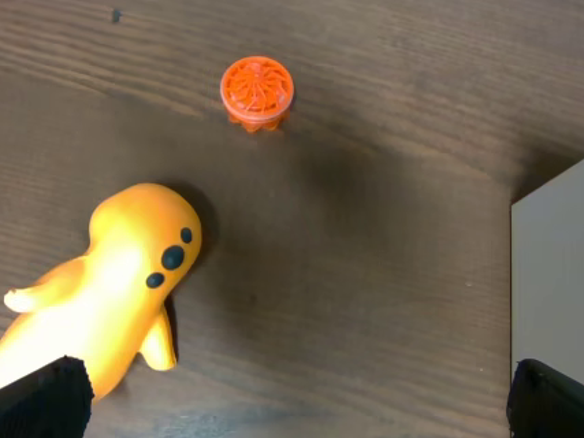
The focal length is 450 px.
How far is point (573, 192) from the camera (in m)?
0.257
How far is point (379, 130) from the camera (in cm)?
33.8
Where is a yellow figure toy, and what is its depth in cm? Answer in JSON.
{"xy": [93, 319], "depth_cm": 22.4}
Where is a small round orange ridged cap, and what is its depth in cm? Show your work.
Position in the image: (257, 81)
Endpoints: (220, 94), (293, 94)
Span in pixels = 293 - 220 = 73 px
Real span ≈ 5.1 cm
Depth = focal length × real span / span in pixels = 450 × 5.1 / 73 = 31.4 cm
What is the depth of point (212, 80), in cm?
34.0
